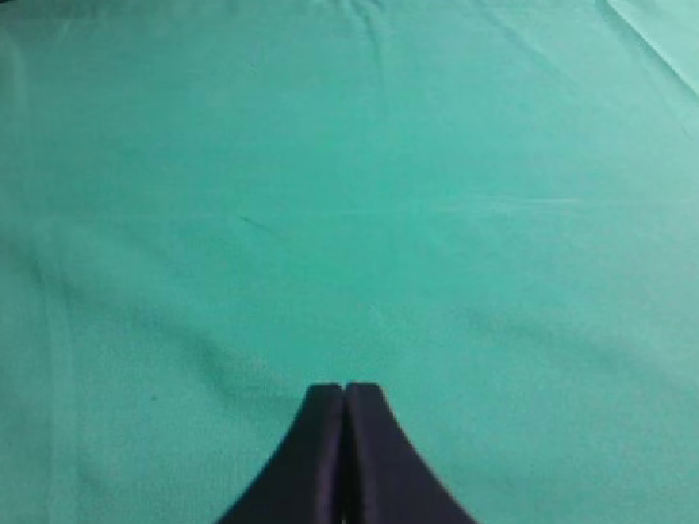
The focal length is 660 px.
1. From this vantage point, how far off is the spot at pixel column 619, row 202 in cm?
39 centimetres
2. Need depth of the spot at pixel column 306, row 336 from the camera. Use cm.
31 centimetres
3. How far does the spot at pixel column 317, row 496 lie from the point of view of this shot in cm?
8 centimetres
4. Range to the spot at pixel column 341, row 240 in cm?
36 centimetres
5. Work out how far the spot at pixel column 299, row 104 is from the camera's viewpoint. Use cm.
48 centimetres
